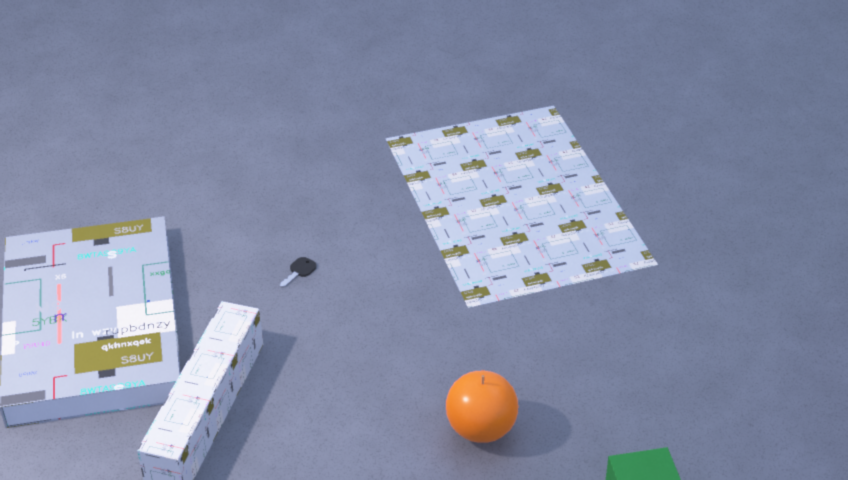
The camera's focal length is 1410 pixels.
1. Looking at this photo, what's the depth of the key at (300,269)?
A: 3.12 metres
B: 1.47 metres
B
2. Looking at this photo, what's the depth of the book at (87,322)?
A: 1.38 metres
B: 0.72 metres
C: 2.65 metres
A
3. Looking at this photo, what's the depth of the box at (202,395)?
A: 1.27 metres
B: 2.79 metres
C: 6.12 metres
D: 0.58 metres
A
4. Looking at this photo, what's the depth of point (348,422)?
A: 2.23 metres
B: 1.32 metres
B
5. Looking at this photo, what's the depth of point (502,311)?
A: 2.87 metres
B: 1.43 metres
B
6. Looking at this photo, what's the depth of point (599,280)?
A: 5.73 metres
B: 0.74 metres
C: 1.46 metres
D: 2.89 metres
C
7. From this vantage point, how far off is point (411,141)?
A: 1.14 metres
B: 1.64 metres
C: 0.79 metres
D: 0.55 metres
B
